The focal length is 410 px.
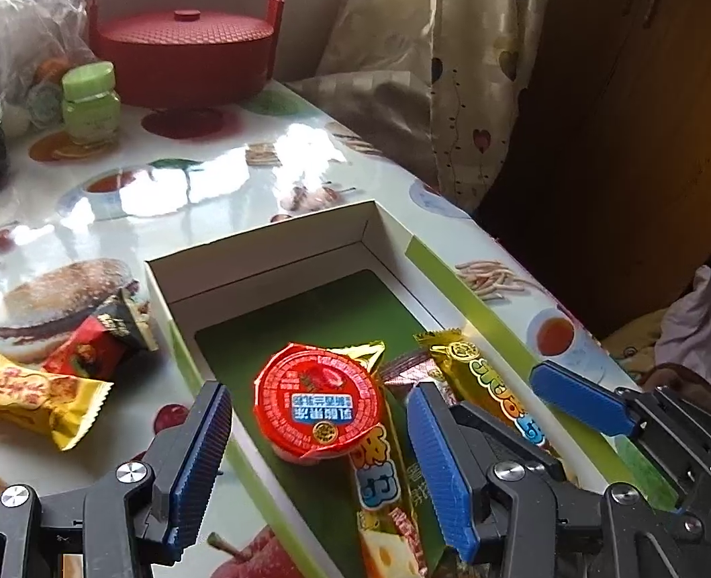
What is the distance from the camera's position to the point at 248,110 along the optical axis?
39.5cm

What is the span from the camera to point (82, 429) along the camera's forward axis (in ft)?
0.439

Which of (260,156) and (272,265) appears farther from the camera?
(260,156)

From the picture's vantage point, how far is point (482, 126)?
2.136 feet

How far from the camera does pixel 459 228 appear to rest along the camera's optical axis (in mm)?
324

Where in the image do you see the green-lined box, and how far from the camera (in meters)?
(266,265), 0.236 meters

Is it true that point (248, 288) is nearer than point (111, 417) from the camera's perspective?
No

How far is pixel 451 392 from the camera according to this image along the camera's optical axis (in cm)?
18.9

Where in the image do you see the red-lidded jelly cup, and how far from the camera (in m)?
(316,404), 0.145 m

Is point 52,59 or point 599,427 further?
point 52,59

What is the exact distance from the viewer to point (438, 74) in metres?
0.594

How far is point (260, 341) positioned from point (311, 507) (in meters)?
0.088

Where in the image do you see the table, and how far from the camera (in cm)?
(198, 190), 28.2 cm

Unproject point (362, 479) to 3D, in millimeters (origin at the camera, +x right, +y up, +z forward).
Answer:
(4, -75, 151)

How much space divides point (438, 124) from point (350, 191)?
386 millimetres

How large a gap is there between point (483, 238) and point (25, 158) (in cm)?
40.0

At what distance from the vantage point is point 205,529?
0.138 metres

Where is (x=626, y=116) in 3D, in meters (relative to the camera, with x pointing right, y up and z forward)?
(0.581, 0.356, 0.679)

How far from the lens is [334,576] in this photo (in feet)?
0.449

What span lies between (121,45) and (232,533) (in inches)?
16.78
